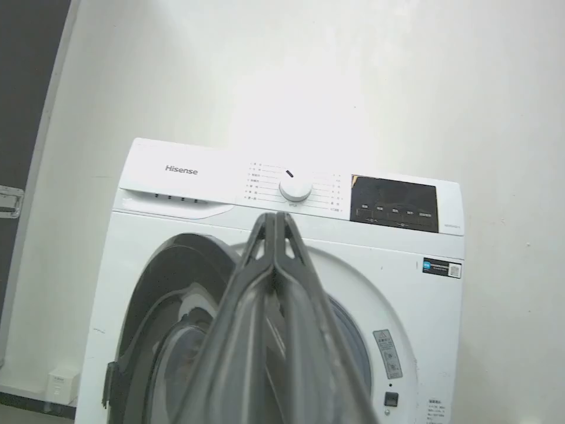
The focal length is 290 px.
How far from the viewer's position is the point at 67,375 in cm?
96.9

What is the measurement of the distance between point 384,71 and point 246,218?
2.916 feet

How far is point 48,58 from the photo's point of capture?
958 millimetres

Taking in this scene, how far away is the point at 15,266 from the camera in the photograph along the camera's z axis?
3.219 ft

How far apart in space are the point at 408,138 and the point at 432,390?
2.690 ft

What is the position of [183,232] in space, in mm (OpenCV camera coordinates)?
(-157, 33, 457)

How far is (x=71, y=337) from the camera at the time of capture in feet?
3.244

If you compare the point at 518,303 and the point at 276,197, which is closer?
the point at 276,197

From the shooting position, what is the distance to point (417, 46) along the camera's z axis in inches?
41.38

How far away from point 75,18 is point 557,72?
1.880 metres

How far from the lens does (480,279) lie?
1008 mm

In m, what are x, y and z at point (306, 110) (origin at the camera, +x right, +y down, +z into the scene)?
(0.085, -0.367, 1.032)

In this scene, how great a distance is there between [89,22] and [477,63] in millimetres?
1493

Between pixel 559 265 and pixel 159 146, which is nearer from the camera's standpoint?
pixel 159 146

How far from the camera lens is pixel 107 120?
3.372 feet

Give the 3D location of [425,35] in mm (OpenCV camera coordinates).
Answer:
(542, -672, 1054)

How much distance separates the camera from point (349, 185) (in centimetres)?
50.7

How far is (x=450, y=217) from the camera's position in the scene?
50.0cm

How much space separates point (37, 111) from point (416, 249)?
1.250 metres

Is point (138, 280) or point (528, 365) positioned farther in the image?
point (528, 365)

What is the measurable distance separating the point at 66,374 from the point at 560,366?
175.0 cm
